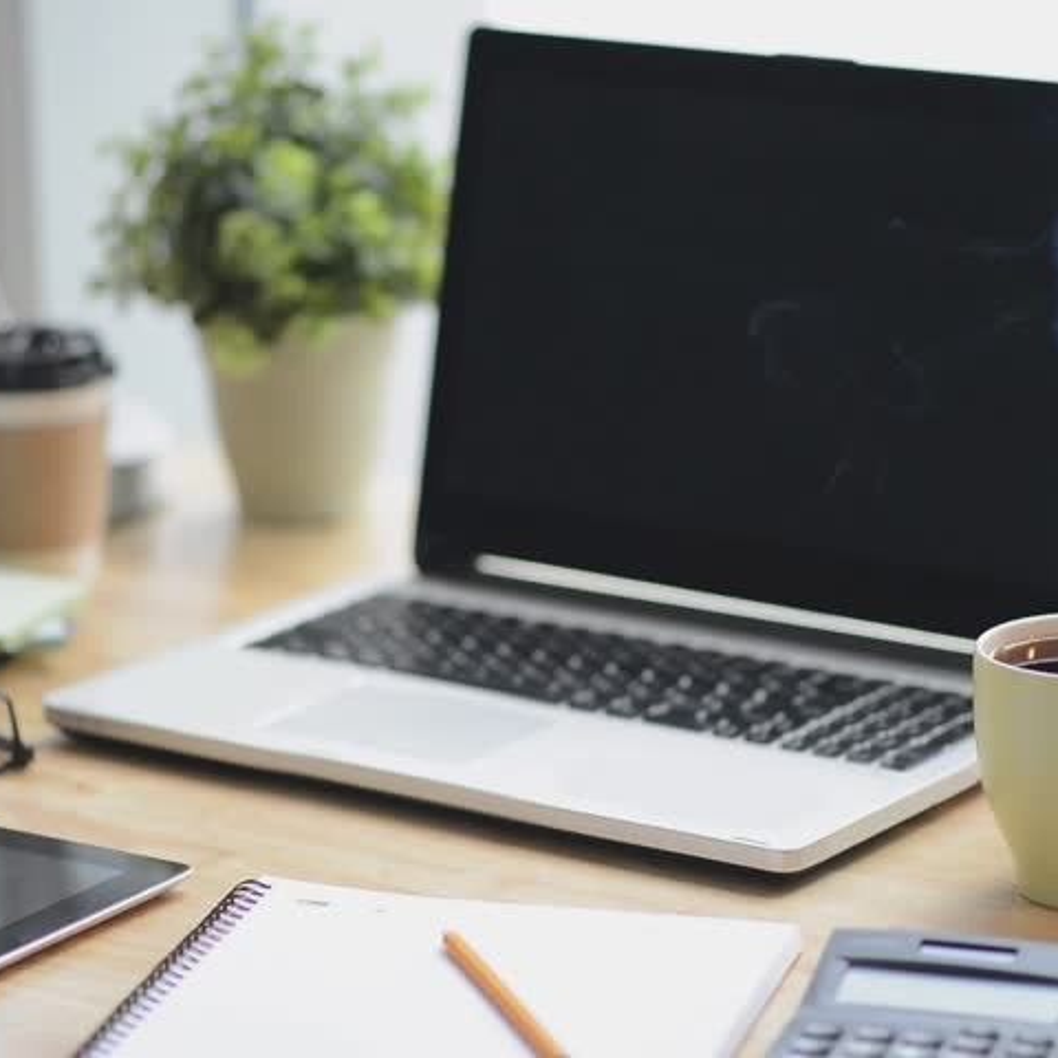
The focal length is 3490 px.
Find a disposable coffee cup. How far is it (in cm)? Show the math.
Location: (29, 446)
Edges: (16, 327), (47, 571)
Apparent size = √((47 − 16)² + (571 − 327)²) = 246 px
Actual size ≈ 11.0 cm
Distance from the camera = focal length × actual size ÷ apparent size = 3490 × 11.0 ÷ 246 = 156.1 cm
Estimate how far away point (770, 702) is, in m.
1.35
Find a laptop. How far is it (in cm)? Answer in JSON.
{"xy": [726, 452], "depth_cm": 142.5}
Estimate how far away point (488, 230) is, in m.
1.48
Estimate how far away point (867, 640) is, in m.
1.41
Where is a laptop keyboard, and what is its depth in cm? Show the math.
Location: (644, 682)
Edges: (261, 642), (968, 728)
Apparent size = √((968 − 261)² + (728 − 642)²) = 712 px
Actual size ≈ 28.2 cm
Distance from the camera = focal length × actual size ÷ apparent size = 3490 × 28.2 ÷ 712 = 138.2 cm
